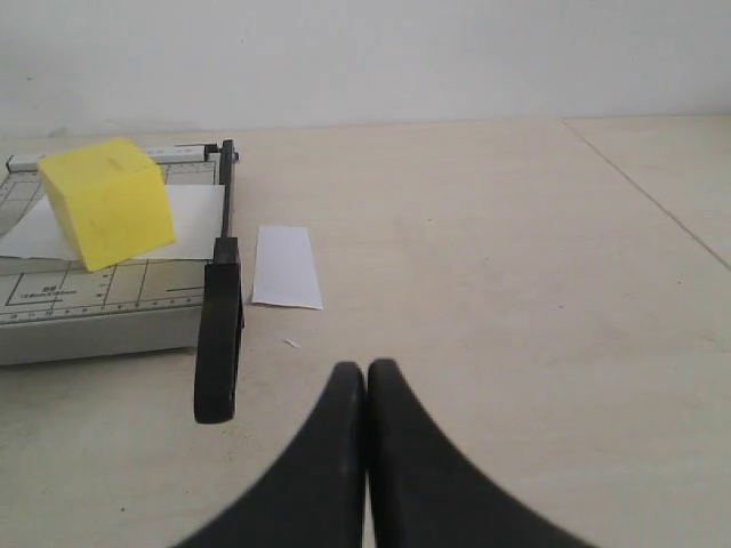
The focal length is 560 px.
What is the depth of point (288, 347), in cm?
37.2
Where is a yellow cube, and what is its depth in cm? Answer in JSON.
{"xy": [105, 187], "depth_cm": 35.2}
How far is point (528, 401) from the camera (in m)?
0.34
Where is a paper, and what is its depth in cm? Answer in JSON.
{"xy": [286, 276], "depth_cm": 43.2}
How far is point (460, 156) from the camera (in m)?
0.62
